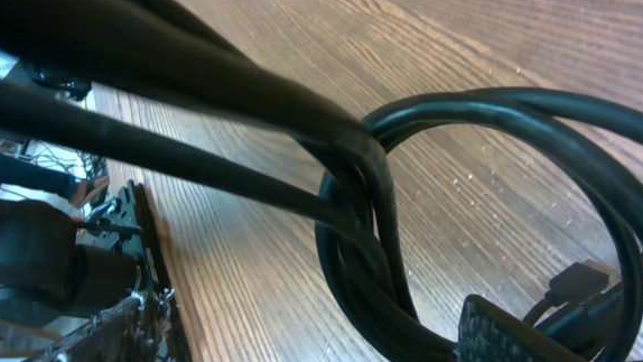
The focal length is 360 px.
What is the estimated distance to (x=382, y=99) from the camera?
0.324 m

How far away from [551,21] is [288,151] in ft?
0.792

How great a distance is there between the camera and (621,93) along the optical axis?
0.750 feet

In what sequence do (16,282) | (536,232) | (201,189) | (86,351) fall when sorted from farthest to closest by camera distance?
(201,189), (16,282), (536,232), (86,351)

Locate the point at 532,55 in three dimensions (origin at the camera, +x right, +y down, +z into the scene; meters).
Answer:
(0.156, -0.093, 0.268)

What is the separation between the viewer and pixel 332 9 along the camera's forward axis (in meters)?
0.410

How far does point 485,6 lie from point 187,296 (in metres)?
0.382

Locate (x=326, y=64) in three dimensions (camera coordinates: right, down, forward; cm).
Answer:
(0.5, -12.2, 37.9)

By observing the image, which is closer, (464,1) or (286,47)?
(464,1)

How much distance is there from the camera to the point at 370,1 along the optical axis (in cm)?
38.2

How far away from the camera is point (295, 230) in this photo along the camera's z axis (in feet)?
1.057

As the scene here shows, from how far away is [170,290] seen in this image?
0.370 m

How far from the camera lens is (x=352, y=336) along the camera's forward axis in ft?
0.855

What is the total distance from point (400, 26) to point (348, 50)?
55 mm

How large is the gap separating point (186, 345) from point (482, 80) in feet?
1.136

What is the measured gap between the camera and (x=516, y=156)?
0.811 ft

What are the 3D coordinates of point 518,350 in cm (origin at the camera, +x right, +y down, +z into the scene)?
(3.7, 3.2, 6.9)

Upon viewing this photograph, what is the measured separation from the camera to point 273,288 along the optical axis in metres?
0.311

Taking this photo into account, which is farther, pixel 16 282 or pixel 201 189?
pixel 201 189

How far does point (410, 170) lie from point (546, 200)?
9.3 centimetres

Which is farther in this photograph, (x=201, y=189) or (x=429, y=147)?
(x=201, y=189)

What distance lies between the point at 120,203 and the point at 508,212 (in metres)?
0.428

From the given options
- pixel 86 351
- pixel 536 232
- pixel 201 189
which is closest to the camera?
pixel 86 351
